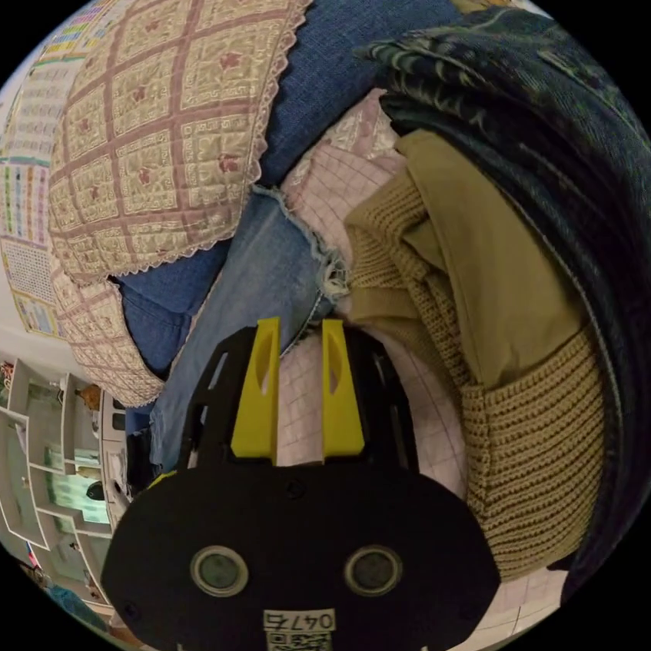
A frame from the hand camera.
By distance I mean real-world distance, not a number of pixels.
Checking: how far is the point at (149, 187) from the point at (173, 300)? Answer: roughly 38.6 centimeters
Checking: how far is the point at (210, 193) from the point at (487, 193)? Answer: roughly 45.4 centimeters
Checking: how far is the point at (364, 280) from the point at (202, 260)? Answer: roughly 47.9 centimeters
closer one? the point at (487, 193) / the point at (164, 317) Answer: the point at (487, 193)
Can you tell me which is farther away, the point at (202, 260) or the point at (364, 280)? Answer: the point at (202, 260)
Please tell me the depth of the point at (173, 300) as seen from the camera. Answer: roughly 60.7 centimeters
Tell me if the point at (210, 193) is nearer to the camera than 20 centimeters. Answer: no
Give me the range from the camera to the point at (149, 187). Answer: roughly 31.3 centimeters
